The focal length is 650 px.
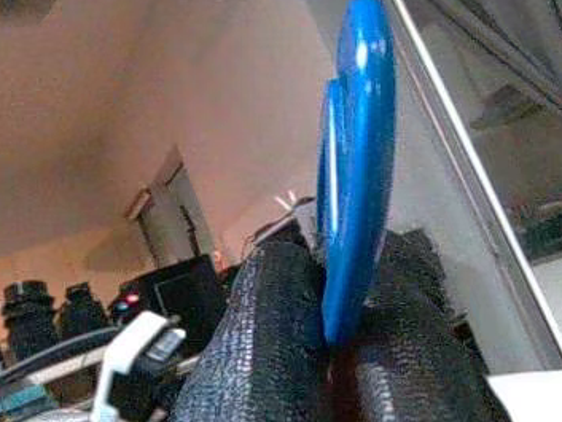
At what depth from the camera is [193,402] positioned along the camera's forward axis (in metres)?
0.062

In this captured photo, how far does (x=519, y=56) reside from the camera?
1.501 m

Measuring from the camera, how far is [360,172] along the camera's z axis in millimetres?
59

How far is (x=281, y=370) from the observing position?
2.41 inches

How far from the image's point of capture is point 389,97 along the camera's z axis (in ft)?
0.199

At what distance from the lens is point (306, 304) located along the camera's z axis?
70 millimetres

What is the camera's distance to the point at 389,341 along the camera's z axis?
66 millimetres

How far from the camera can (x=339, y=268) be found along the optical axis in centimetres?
6.3
